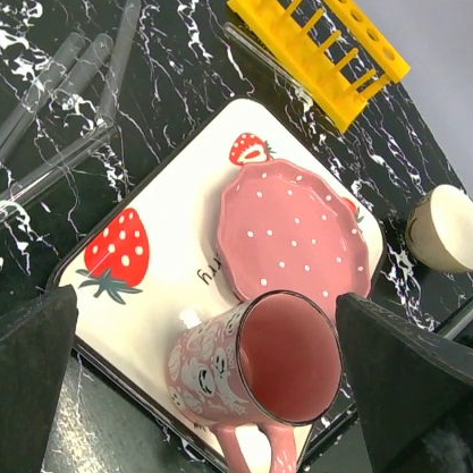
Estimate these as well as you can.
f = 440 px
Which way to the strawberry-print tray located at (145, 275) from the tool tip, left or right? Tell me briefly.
From what I can see, left.
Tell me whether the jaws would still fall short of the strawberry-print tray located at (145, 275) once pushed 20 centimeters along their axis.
nope
